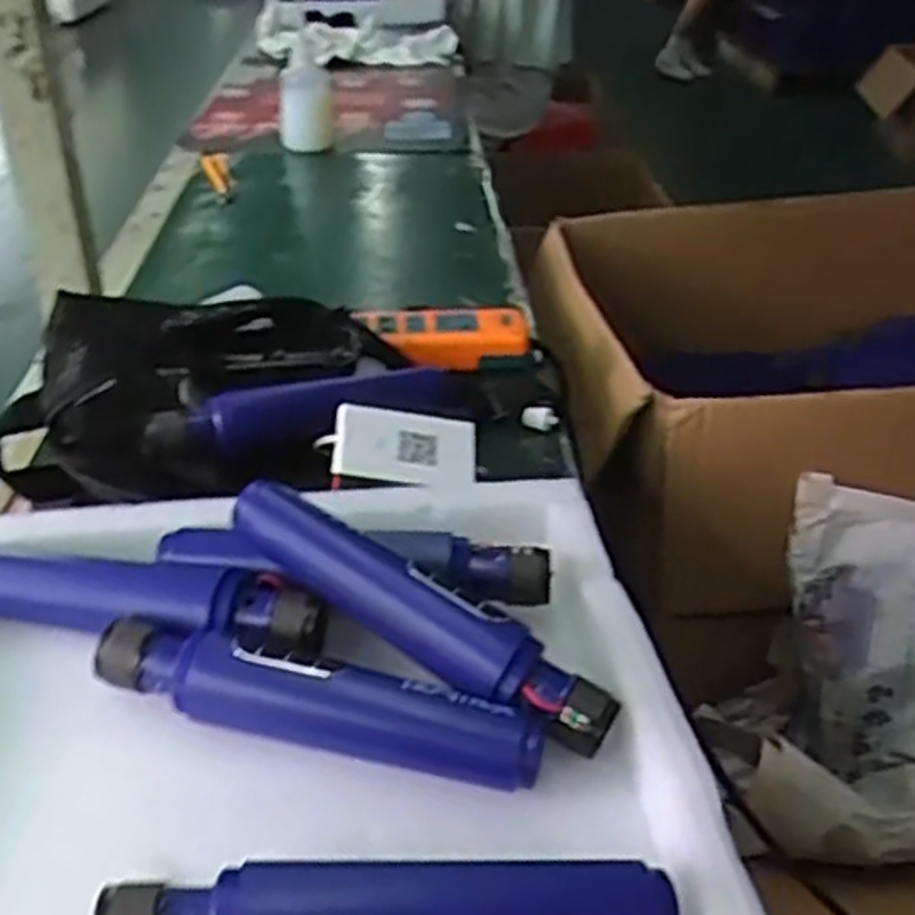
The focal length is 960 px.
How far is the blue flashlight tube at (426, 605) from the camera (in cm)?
41.8
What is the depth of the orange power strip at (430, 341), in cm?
71.8
